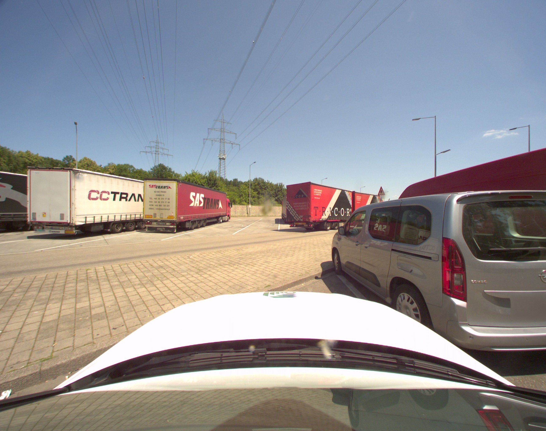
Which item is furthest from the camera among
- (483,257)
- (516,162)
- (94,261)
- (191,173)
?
(191,173)

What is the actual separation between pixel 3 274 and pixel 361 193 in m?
25.2

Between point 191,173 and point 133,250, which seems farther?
point 191,173

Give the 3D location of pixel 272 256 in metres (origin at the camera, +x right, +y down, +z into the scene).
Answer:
(-0.13, 1.40, 6.88)

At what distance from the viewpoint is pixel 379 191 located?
56.2 feet

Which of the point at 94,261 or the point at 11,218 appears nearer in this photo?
the point at 94,261

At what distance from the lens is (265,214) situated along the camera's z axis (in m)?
52.3

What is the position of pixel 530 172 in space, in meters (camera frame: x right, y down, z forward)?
(4.04, -0.66, 3.26)

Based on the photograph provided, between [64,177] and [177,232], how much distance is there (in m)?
7.08

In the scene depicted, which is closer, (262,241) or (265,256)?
(265,256)

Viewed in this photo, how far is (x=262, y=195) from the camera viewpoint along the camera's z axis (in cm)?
5624

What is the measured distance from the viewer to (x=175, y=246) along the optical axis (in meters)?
9.53

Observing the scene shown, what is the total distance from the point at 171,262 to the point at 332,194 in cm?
1585

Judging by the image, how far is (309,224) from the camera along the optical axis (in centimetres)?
1654

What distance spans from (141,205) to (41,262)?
11.4 meters

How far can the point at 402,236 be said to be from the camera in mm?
2757

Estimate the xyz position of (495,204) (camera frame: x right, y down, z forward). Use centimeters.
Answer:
(228, -10, 213)

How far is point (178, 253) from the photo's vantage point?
762 centimetres

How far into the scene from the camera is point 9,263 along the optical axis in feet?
21.2

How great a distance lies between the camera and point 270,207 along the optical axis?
5394 cm

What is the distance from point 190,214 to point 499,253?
1816cm

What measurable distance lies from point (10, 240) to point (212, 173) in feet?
118

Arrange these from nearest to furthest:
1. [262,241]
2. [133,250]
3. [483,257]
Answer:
[483,257] → [133,250] → [262,241]
